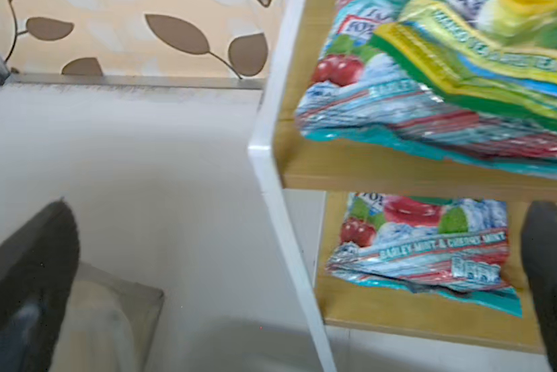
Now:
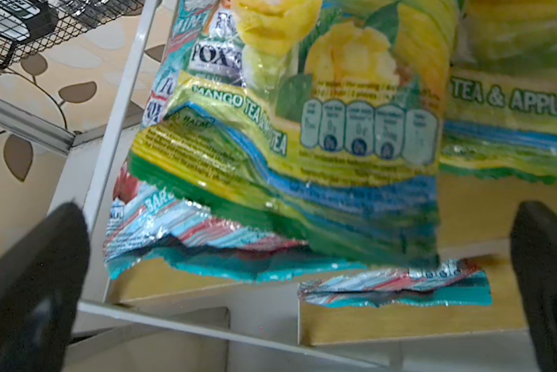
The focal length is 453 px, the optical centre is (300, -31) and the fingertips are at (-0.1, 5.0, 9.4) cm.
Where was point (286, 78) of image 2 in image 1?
[556, 25]
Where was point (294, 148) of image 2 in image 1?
out of view
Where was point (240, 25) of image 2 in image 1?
out of view
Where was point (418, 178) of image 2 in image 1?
out of view
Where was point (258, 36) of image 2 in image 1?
out of view
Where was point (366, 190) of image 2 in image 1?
out of view
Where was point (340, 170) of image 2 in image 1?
out of view
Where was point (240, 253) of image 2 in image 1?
[459, 150]
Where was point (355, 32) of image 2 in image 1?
out of view
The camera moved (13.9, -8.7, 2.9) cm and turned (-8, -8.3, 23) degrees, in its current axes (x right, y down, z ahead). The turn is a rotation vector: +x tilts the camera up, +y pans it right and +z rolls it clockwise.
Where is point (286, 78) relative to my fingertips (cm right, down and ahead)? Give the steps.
Same point in image 1: (556, 25)
Lens distortion: small
With the camera's turn undone = (556, 25) rotated by (8, 8.3, -23) degrees = (641, -164)
Parallax in x = 641 − 286 = 355 px
Pixels from centre = 641 − 300 = 341 px
Depth = (focal length × move right − pixels from centre × move ahead) ÷ parallax = (453 × 13.9 − 341 × 2.9) ÷ 355 = (6296.7 − 988.9) ÷ 355 = 5307.8 ÷ 355 = 15.0 cm
Right of the camera ≈ -0.4 cm
Down from the camera ≈ 3.4 cm
Offset = (right, down, depth) − fingertips = (-0.4, 3.4, 15.0) − (-0.1, 5.0, 9.4) = (-0.3, -1.6, 5.6) cm
Between the fingers? no
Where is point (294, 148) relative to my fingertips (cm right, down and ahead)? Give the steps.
Same point in image 1: out of view, so can't triangulate
Depth ≈ 13.2 cm
Right of the camera ≈ -0.2 cm
Down from the camera ≈ 4.9 cm
Offset = (right, down, depth) − fingertips = (-0.2, 4.9, 13.2) − (-0.1, 5.0, 9.4) = (-0.1, -0.1, 3.8) cm
Between the fingers? no
